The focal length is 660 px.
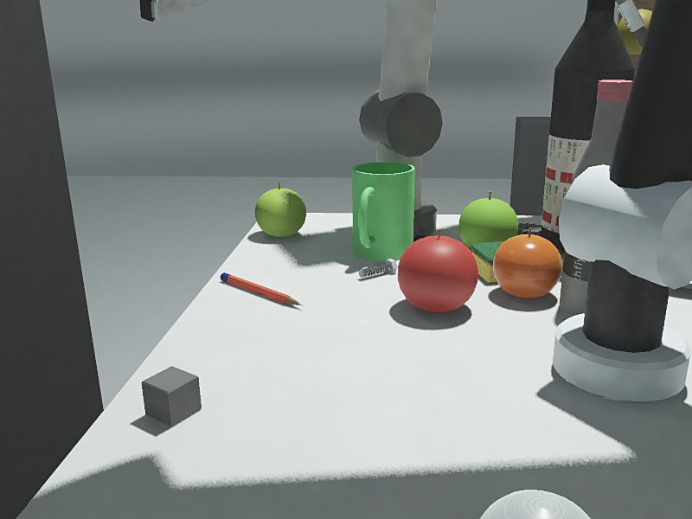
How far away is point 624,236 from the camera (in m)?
0.487

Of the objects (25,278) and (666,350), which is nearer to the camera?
(666,350)

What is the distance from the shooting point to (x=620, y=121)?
61.5 cm

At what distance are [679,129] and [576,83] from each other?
292 millimetres

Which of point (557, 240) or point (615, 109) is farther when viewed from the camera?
point (557, 240)

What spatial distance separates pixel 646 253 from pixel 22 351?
874mm

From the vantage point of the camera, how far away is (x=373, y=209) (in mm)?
822

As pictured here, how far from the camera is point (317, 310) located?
697 millimetres

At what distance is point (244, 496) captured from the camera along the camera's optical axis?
0.422m

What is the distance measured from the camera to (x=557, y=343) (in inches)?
21.95

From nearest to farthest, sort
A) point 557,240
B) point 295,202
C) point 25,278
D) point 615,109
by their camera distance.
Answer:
point 615,109
point 557,240
point 295,202
point 25,278

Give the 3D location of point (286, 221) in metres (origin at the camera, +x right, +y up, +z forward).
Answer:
(-0.082, 0.052, 0.910)

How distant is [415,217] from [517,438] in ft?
1.560

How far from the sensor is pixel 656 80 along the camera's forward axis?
48.1cm

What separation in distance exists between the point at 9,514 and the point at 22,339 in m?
0.253

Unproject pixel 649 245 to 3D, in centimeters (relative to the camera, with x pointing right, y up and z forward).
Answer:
(21.6, 1.0, 47.1)

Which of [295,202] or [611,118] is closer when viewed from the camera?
[611,118]

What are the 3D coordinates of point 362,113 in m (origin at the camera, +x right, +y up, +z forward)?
(0.024, 0.207, 0.935)

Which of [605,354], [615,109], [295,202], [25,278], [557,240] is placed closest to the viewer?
[605,354]

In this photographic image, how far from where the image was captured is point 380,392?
54.0 centimetres

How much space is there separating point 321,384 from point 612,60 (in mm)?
490

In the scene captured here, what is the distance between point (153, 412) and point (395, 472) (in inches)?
7.58

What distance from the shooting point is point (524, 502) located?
0.317m
